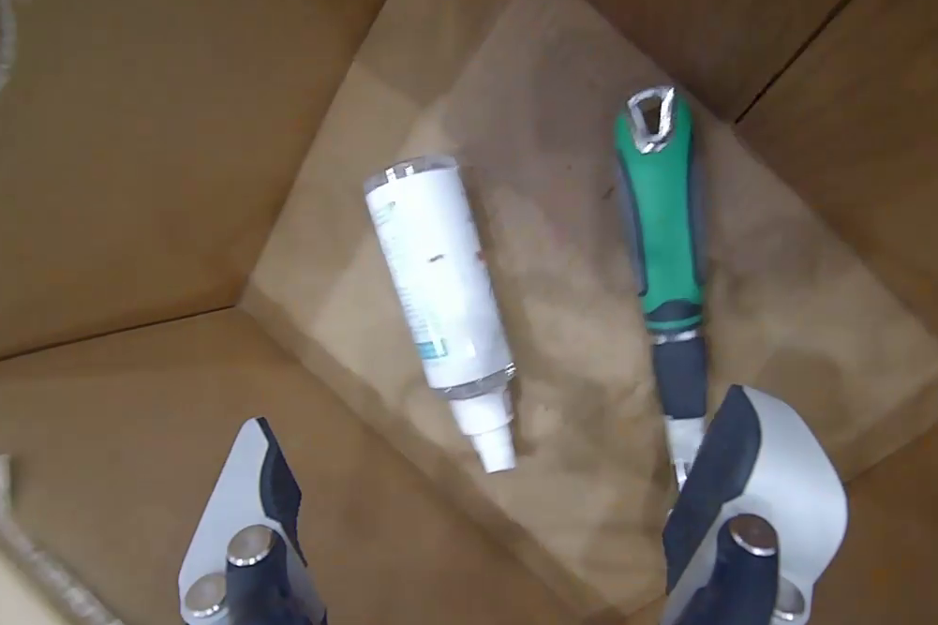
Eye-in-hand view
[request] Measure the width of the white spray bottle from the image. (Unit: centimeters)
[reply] 3.8 cm.
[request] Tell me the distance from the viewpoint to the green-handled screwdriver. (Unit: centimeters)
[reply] 16.3 cm.
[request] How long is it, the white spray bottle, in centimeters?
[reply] 13.9 cm.
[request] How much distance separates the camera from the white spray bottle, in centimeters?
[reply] 17.9 cm.
